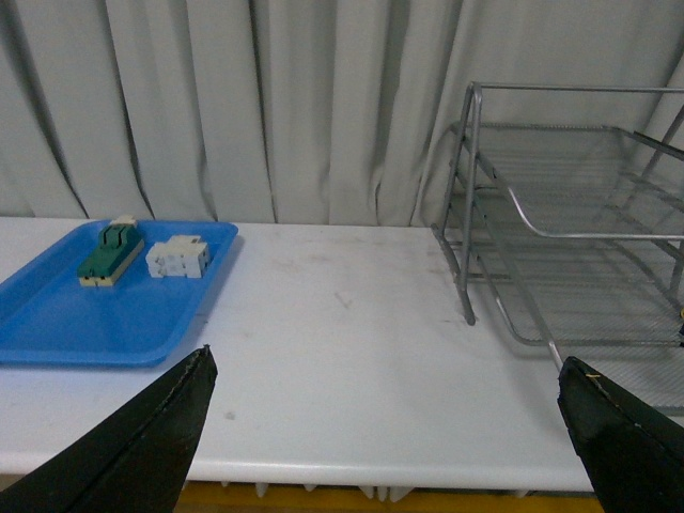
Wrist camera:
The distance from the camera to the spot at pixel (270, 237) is 0.741 m.
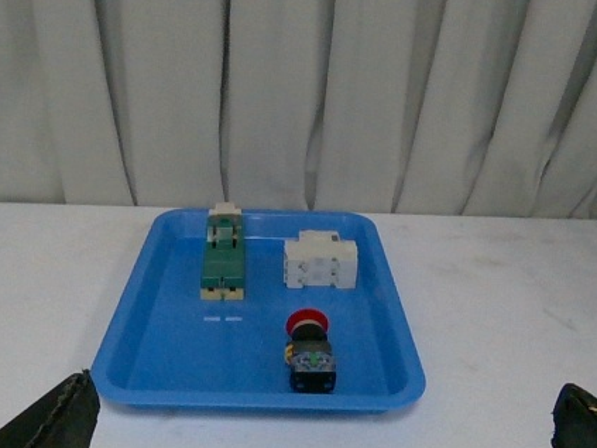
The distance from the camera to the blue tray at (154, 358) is 0.493 m.
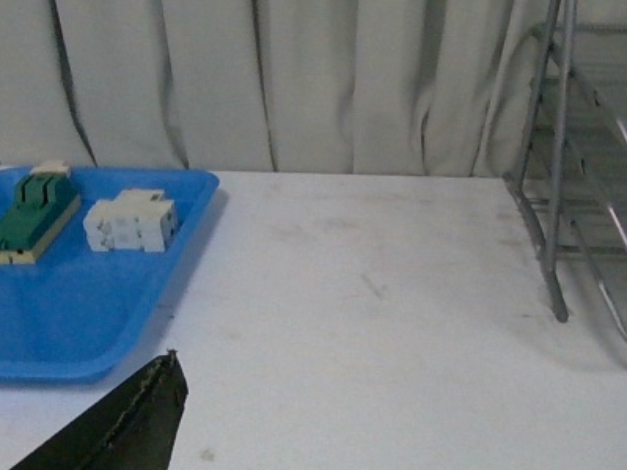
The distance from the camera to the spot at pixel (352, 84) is 0.708 m.
